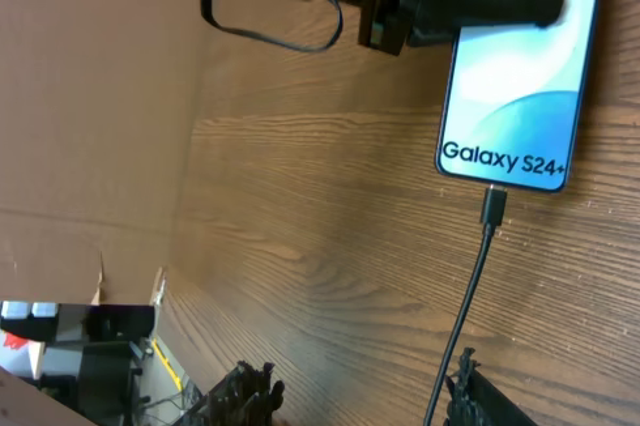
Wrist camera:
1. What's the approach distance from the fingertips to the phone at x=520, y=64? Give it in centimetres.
18.7
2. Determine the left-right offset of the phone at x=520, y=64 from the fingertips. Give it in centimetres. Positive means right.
+8.8
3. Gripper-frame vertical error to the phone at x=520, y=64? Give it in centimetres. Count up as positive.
+5.9
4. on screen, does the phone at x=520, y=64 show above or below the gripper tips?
above
